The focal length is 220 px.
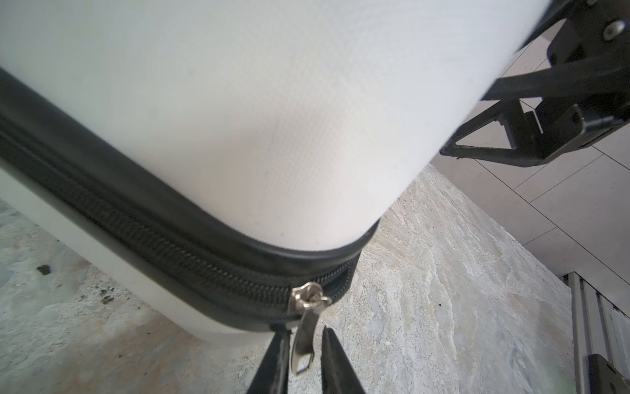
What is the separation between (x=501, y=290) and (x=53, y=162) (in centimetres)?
46.9

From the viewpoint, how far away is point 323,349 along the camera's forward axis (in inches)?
3.32

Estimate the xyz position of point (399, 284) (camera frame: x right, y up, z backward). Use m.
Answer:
(0.107, -0.080, -0.249)

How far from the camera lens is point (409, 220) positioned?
33.2cm

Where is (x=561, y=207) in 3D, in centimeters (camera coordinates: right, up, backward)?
(55.9, 0.4, -47.9)

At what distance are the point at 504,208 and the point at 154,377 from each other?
2.355 ft

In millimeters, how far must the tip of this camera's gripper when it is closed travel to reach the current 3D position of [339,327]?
113

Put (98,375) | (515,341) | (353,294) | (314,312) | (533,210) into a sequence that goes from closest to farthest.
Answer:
(314,312), (98,375), (353,294), (515,341), (533,210)

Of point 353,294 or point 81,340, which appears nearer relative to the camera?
point 81,340

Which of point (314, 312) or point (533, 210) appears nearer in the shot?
point (314, 312)

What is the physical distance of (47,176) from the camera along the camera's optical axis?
6.7 centimetres

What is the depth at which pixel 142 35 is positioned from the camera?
0.046 metres

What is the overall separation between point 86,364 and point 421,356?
10.03 inches

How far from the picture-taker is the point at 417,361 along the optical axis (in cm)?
20.6

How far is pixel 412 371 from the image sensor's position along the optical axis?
19.9 cm

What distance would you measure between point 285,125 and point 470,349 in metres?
0.310

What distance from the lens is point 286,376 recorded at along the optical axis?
7.8 centimetres

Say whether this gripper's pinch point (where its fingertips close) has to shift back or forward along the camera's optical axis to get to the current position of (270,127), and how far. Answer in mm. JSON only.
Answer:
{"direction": "back", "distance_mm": 45}

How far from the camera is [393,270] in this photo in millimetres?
259

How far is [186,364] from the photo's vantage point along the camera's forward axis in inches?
5.45

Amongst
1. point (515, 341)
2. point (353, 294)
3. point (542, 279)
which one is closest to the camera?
point (353, 294)

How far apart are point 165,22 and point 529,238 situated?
0.749 metres

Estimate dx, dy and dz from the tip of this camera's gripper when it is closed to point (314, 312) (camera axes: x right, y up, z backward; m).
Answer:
(0.004, 0.015, 0.011)

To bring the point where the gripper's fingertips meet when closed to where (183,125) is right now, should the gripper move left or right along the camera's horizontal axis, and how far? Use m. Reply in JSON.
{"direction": "left", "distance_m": 0.028}

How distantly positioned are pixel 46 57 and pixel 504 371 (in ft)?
1.282

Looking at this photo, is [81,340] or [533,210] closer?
[81,340]

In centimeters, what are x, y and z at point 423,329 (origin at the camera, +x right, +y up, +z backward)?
(12.3, -11.7, -22.9)
